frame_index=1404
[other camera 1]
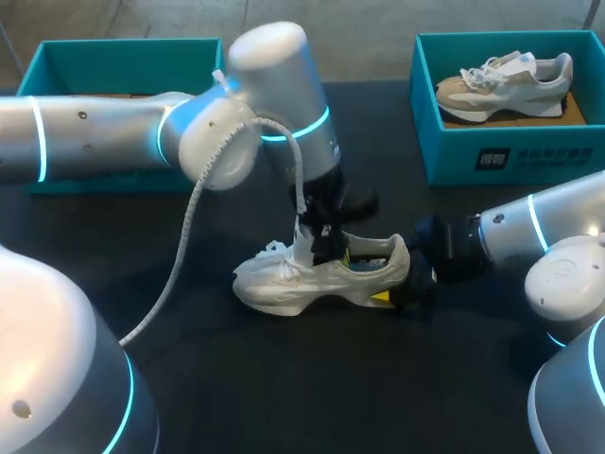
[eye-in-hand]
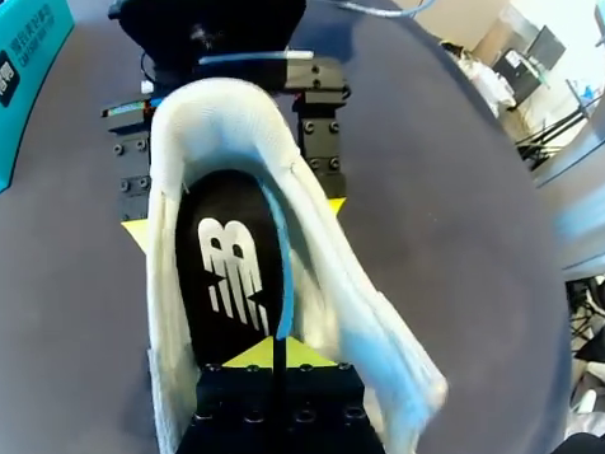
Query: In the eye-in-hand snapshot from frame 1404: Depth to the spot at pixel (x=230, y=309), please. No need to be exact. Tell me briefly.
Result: About 107 mm from the camera.
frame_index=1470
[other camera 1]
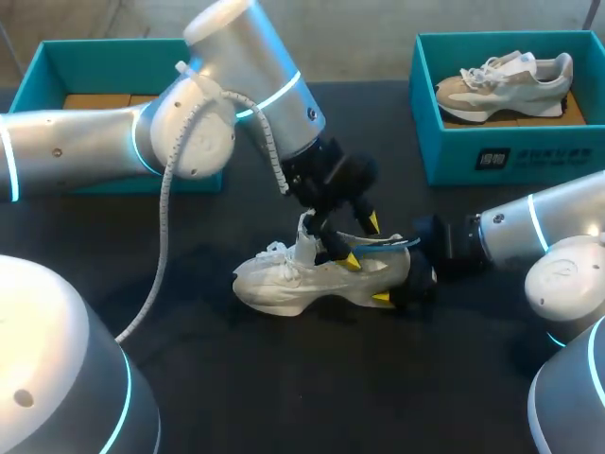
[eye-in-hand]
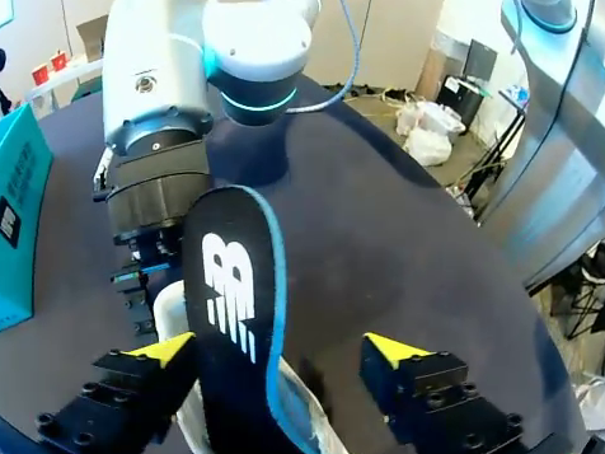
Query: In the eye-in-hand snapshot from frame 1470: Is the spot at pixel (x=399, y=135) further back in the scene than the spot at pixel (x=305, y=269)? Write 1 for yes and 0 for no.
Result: 1
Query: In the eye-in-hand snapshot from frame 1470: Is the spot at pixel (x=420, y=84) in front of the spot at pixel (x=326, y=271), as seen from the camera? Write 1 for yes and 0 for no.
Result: 0
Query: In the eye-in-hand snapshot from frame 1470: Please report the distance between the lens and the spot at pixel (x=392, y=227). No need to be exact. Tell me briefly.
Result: About 348 mm from the camera.
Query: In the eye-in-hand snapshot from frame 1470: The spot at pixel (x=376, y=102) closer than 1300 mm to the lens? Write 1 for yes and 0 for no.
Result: 0
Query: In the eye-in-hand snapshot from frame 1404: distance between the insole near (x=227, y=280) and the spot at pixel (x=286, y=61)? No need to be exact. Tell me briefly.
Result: approx 106 mm
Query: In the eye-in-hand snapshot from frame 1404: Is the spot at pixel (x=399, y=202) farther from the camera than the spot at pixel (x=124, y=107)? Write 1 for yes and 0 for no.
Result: 1
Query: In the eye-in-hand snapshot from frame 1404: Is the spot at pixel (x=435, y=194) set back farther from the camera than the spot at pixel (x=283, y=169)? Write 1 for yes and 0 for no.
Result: 1
